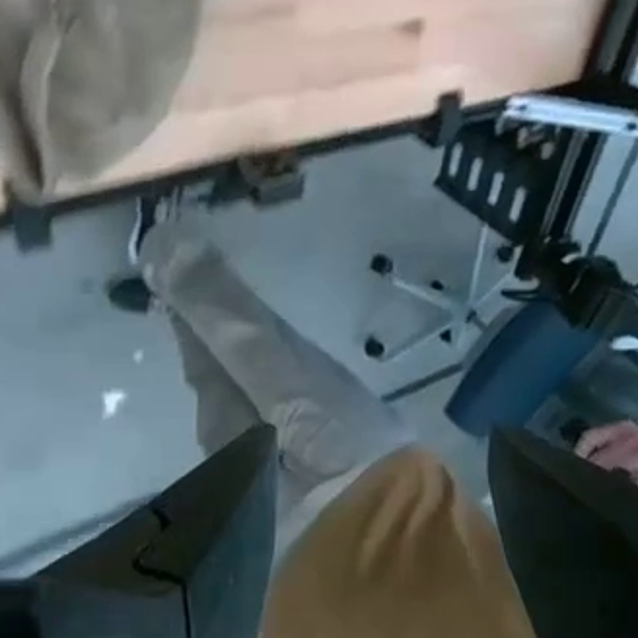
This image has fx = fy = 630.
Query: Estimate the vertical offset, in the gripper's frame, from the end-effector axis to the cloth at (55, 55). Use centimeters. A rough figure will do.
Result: up 9
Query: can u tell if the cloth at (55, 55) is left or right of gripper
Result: left
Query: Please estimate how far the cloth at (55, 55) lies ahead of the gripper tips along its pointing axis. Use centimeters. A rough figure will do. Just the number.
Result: 34
